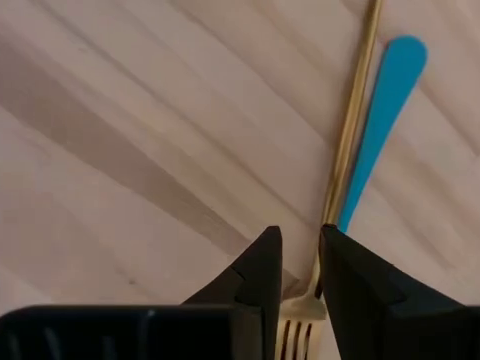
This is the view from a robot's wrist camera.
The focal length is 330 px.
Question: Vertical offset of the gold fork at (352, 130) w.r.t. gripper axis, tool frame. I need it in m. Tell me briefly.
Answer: Nudge it 0.023 meters up.

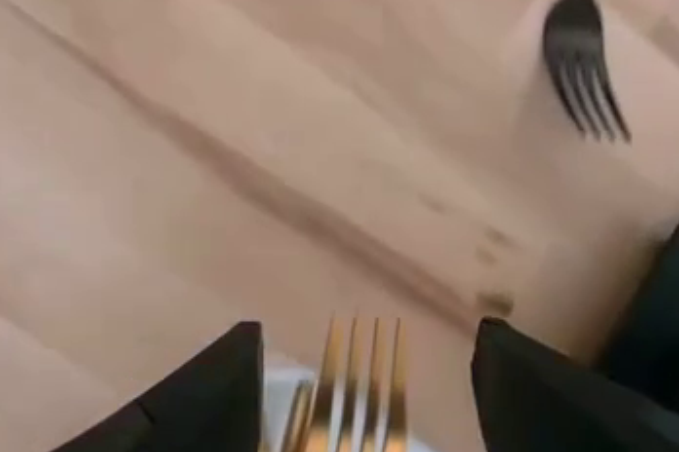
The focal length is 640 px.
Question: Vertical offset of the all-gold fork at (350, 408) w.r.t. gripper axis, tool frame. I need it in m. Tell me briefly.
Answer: Nudge it 0.040 meters down.

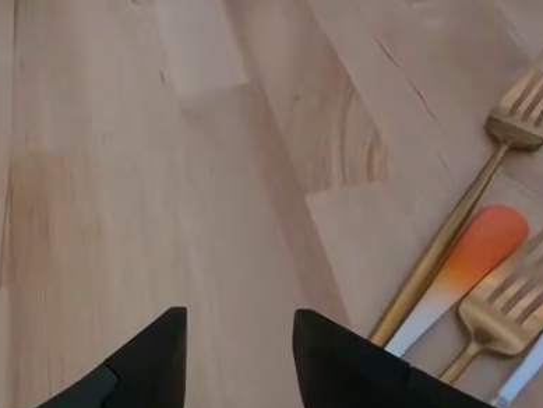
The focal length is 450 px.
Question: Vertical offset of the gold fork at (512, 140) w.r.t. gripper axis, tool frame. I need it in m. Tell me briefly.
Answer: Nudge it 0.034 meters up.

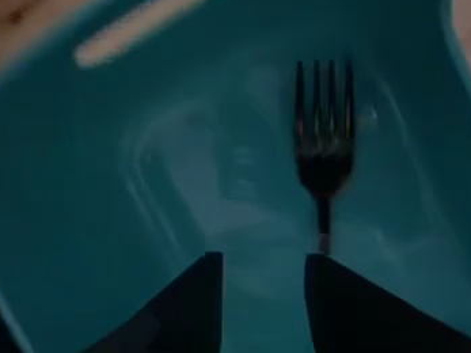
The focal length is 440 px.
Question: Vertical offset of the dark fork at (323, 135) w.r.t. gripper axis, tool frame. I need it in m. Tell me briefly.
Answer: Nudge it 0.020 meters up.

